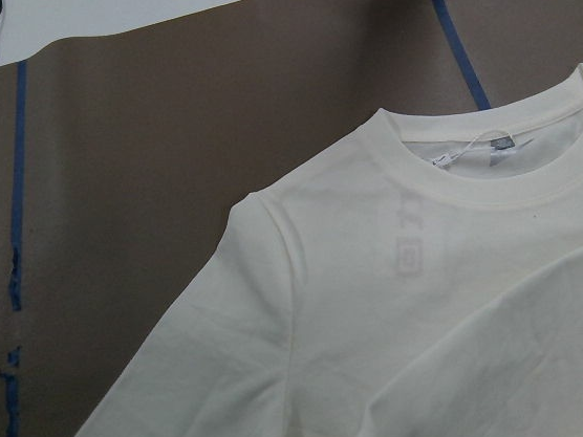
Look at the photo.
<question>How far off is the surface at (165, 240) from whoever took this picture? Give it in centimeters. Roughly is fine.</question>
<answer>Roughly 39 centimeters.</answer>
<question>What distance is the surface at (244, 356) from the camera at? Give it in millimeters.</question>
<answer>Around 339 millimeters.</answer>
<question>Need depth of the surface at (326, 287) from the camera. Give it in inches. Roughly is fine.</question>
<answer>It's about 14 inches away.</answer>
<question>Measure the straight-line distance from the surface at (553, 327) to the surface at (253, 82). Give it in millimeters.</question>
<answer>roughly 307 millimeters</answer>
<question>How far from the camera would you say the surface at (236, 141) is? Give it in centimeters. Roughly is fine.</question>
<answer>Depth: 41 centimeters.</answer>
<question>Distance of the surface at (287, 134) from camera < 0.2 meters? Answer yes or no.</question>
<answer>No.</answer>
